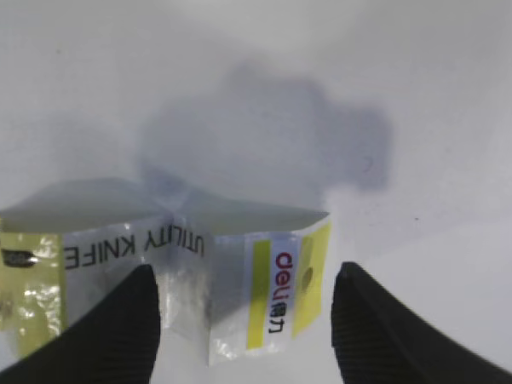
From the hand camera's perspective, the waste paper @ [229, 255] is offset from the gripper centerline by 1.0 cm up.
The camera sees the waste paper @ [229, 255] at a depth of 11.2 cm.
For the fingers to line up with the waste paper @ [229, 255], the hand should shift 0.4 cm left.
